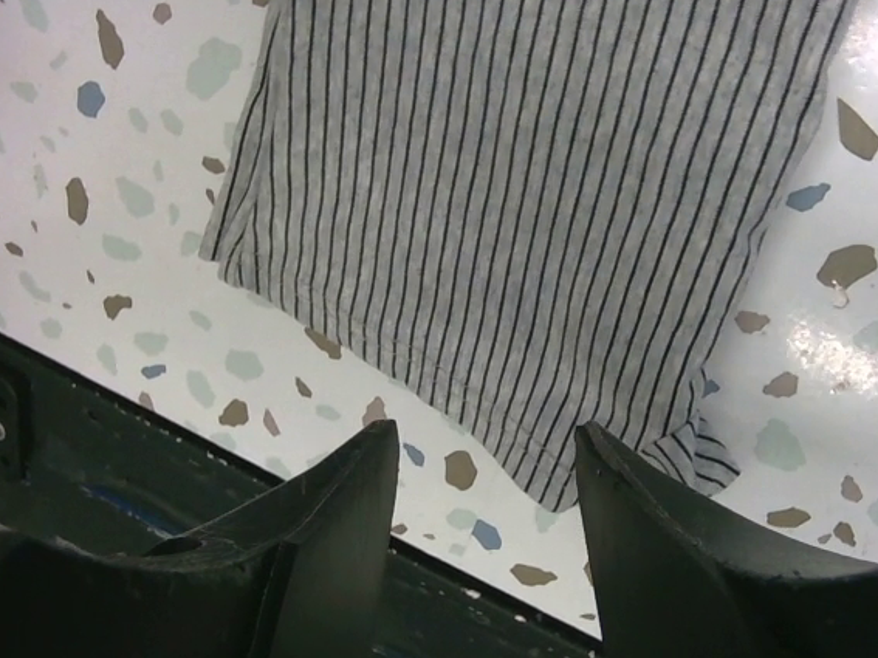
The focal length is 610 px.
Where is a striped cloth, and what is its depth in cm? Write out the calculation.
Location: (502, 185)
Endpoints: (239, 124), (754, 256)
Size in the image = √((754 - 239)² + (256 - 124)²) = 532 px
Real size ≈ 18.3 cm
Depth = focal length · real size / size in the image = 610 · 18.3 / 532 = 21.0 cm
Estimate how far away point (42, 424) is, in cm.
32.3
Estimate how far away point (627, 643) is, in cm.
9.3
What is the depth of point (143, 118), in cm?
23.7
